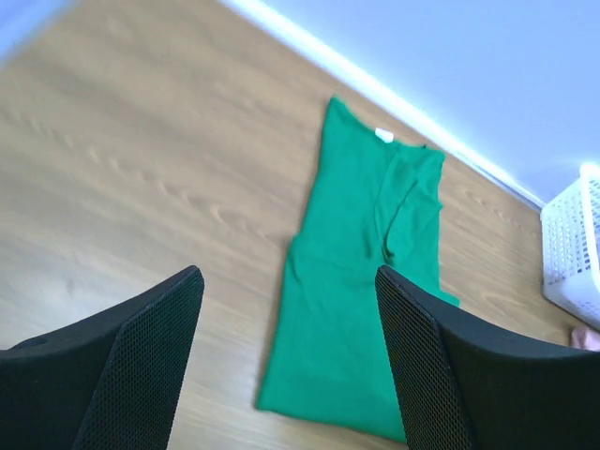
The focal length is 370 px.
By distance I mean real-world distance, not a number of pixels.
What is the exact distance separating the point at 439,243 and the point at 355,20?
1.158 feet

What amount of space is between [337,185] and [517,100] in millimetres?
335

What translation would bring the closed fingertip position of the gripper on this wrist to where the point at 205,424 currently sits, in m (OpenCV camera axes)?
(-0.081, 0.157, 0.175)

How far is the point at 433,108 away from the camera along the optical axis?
0.62 m

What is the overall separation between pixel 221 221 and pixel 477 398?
0.36 m

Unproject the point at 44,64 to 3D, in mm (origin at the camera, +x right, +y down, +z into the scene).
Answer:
(-271, -174, 381)

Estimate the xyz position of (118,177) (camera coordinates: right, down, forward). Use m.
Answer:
(-0.188, -0.054, 0.372)

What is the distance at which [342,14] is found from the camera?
21.25 inches

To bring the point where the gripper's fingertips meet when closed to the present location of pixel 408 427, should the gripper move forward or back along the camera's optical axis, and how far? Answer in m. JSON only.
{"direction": "back", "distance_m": 0.042}

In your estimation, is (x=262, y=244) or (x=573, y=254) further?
(x=573, y=254)

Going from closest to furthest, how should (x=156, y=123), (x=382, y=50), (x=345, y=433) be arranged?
(x=345, y=433) → (x=156, y=123) → (x=382, y=50)

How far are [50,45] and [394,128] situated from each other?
466 mm

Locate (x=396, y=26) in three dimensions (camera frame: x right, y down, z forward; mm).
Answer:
(136, -298, 532)

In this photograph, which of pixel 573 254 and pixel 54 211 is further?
pixel 573 254

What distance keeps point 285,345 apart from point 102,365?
311mm

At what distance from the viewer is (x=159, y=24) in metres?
0.47

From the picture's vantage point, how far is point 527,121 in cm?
59.4

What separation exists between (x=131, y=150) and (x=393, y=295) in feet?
1.17

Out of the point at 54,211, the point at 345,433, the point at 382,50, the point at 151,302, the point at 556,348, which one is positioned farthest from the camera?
the point at 382,50

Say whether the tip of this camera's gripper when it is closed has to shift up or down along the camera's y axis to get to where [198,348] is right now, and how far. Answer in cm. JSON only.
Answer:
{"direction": "down", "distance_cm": 9.5}

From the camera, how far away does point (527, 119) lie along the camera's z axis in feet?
1.94

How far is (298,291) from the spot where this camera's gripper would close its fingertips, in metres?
0.26

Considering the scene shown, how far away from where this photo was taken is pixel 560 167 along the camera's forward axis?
2.116 ft

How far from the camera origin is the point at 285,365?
365 mm

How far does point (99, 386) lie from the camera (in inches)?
2.96

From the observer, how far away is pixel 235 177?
1.414 ft

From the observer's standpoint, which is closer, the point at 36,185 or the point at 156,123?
the point at 36,185
